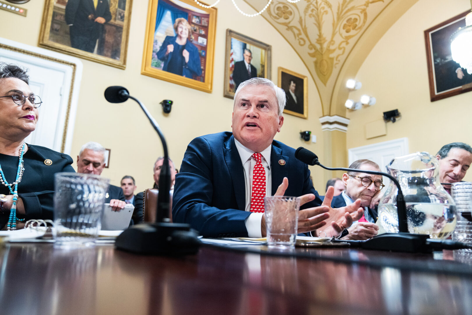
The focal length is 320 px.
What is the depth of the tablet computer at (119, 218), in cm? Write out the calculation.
Edge pixels: (101, 216), (131, 216)
Physical span across the view ≈ 19.6 cm
Span in the image = 131 - 101 = 30 px
Distance from the camera = focal length * physical span / span in the image = 320 * 19.6 / 30 = 209.1 cm
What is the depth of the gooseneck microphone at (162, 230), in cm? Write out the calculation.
Edge pixels: (123, 86), (135, 253)
Physical span across the view ≈ 28.0 cm
Span in the image = sqrt((135 - 123)^2 + (253 - 86)^2) = 167 px
Distance from the camera = focal length * physical span / span in the image = 320 * 28.0 / 167 = 53.7 cm
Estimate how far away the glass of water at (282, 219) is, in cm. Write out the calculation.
Edge pixels: (282, 195), (282, 248)
Physical span across the view ≈ 13.5 cm
Span in the image = 248 - 195 = 53 px
Distance from the camera = focal length * physical span / span in the image = 320 * 13.5 / 53 = 81.5 cm
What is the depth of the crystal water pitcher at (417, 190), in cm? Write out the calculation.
Edge pixels: (417, 152), (417, 233)
Physical span across the view ≈ 25.9 cm
Span in the image = 233 - 152 = 81 px
Distance from the camera = focal length * physical span / span in the image = 320 * 25.9 / 81 = 102.3 cm
